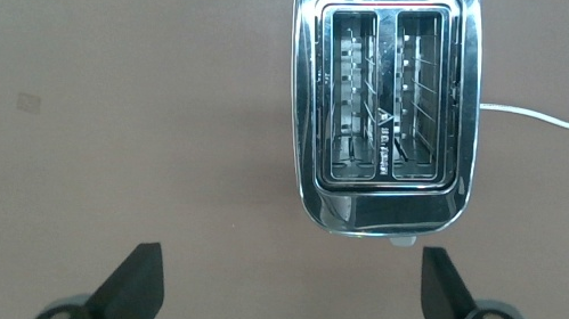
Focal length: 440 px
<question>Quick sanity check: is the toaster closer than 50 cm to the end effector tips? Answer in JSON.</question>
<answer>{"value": true}</answer>
